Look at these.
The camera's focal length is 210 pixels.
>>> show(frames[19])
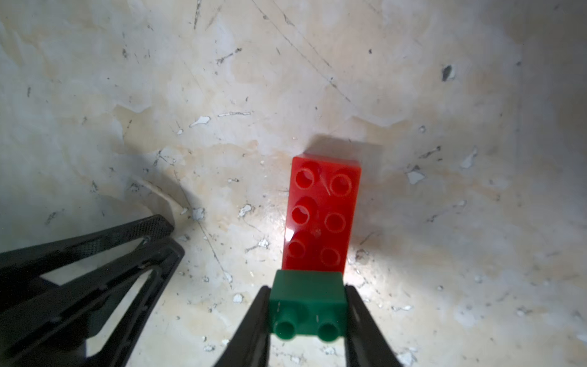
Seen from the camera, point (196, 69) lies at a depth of 0.119 m.
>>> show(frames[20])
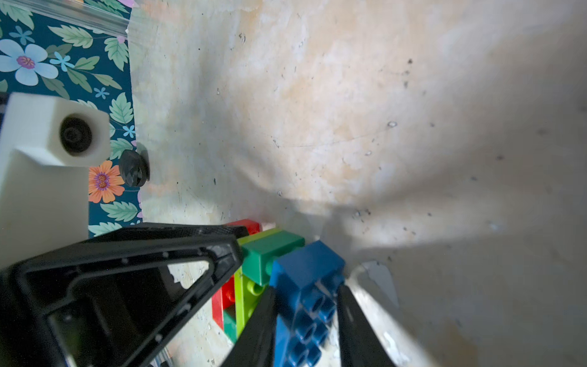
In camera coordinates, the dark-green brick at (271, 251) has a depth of 0.113 m.
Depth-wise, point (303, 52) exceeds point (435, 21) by 0.044 m.
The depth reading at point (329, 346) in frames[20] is 0.119 m.
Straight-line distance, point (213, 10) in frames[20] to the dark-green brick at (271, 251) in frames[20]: 0.203 m.
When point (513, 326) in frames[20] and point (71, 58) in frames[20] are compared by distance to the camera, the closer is point (513, 326) in frames[20].
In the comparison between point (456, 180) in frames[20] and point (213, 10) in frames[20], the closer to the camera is point (456, 180) in frames[20].
